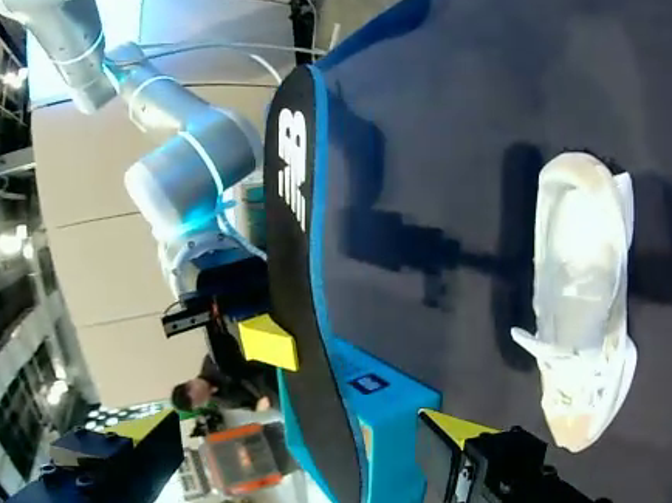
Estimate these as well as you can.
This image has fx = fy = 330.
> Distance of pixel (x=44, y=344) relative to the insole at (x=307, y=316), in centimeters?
821.5 cm
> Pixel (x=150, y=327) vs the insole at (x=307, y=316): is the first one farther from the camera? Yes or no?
yes
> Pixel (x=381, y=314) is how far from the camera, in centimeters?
59.1 cm
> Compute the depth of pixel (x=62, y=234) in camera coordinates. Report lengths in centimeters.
155.6 cm
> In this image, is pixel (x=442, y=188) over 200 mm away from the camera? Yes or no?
yes
